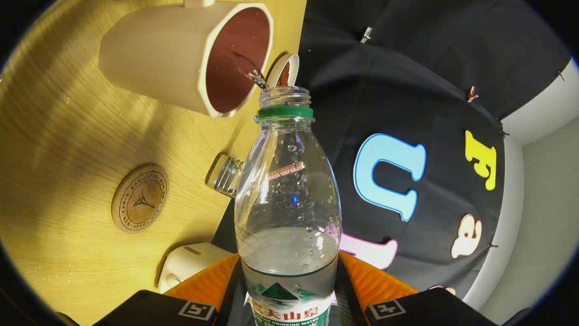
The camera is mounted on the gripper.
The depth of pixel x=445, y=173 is 714 millimetres.
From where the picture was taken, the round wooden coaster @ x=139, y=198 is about 200 millimetres away.
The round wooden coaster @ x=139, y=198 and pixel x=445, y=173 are 972 millimetres apart.
